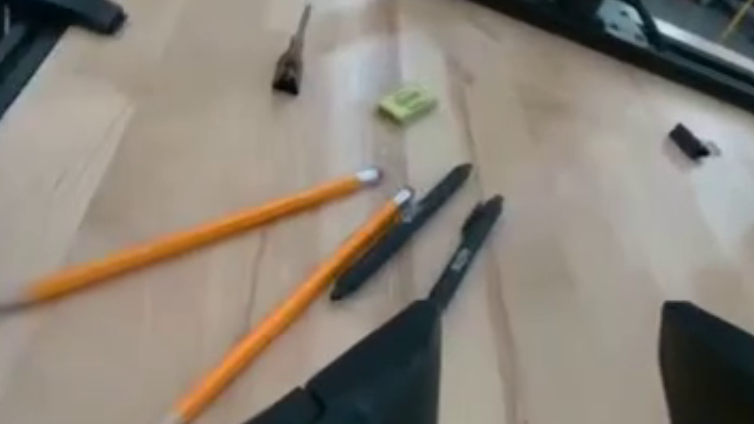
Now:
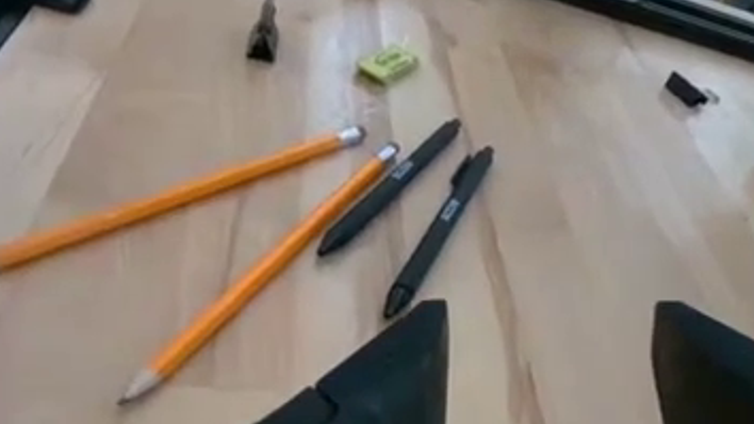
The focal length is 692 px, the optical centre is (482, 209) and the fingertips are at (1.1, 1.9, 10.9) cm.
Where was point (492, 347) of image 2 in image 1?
[493, 404]
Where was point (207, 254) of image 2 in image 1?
[230, 295]
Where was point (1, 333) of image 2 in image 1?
[35, 366]
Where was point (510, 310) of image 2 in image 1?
[512, 365]
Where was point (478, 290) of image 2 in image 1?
[482, 344]
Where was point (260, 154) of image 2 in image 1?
[283, 192]
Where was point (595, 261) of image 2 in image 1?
[595, 318]
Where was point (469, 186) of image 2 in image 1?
[479, 235]
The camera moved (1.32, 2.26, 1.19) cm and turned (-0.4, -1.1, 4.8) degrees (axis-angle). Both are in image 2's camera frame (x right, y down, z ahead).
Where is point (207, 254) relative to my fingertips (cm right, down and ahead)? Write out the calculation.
Same point in image 1: (230, 295)
Lens distortion: small
Without the rotation = (230, 295) rotated by (0.4, 1.1, -4.8) degrees = (253, 310)
Parallax in y = 310 - 254 = 56 px
Pixels from centre = 310 - 209 = 101 px
Depth = (focal length * move down - pixels from centre * move ahead) / parallax = (692 * 2.26 - 101 * 1.19) / 56 = (1563.92 - 120.19) / 56 = 1443.73 / 56 = 25.8 cm
Right of the camera = (x - centre x) * depth / focal length = (207 - 482) * 25.8 / 692 = -10.3 cm
Down from the camera = (y - centre y) * depth / focal length = (254 - 209) * 25.8 / 692 = 1.7 cm
Offset = (right, down, depth) - fingertips = (-10.3, 1.7, 25.8) - (1.1, 1.9, 10.9) = (-11.4, -0.2, 14.9) cm
If I closed now, would that point be between the fingertips? no
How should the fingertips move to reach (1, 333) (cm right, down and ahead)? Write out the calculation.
Same point in image 1: (35, 366)
Lens distortion: small
Without the rotation = (35, 366) rotated by (0.4, 1.1, -4.8) degrees = (69, 395)
Parallax in x = 69 - 1 = 68 px
Pixels from centre = 69 - 482 = -413 px
Depth = (focal length * move right - pixels from centre * move ahead) / parallax = (692 * 1.32 - (-413) * 1.19) / 68 = (913.44 - (-491.47)) / 68 = 1404.91 / 68 = 20.7 cm
Right of the camera: about -14.6 cm
Down from the camera: about 3.7 cm
Offset = (right, down, depth) - fingertips = (-14.6, 3.7, 20.7) - (1.1, 1.9, 10.9) = (-15.7, 1.8, 9.8) cm
If I closed now, would that point be between the fingertips? no
